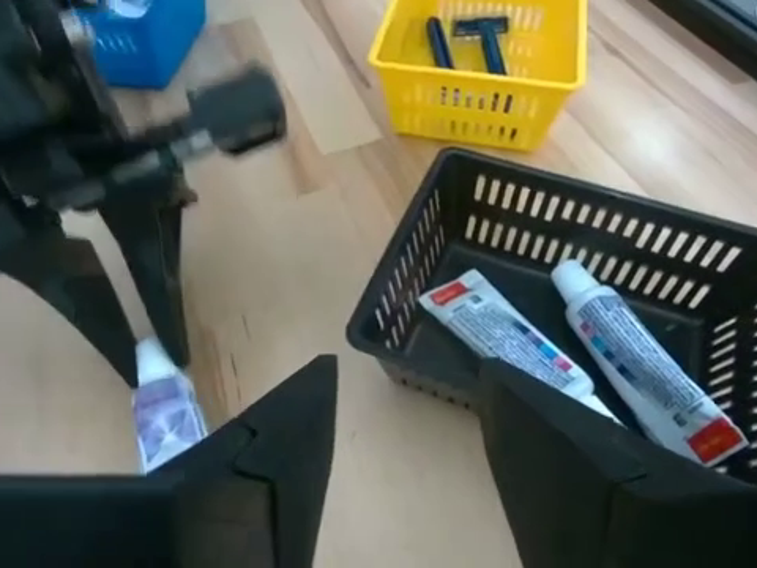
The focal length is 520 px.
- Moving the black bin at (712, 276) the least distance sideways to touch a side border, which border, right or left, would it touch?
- right
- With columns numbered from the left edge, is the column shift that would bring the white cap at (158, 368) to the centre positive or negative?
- positive
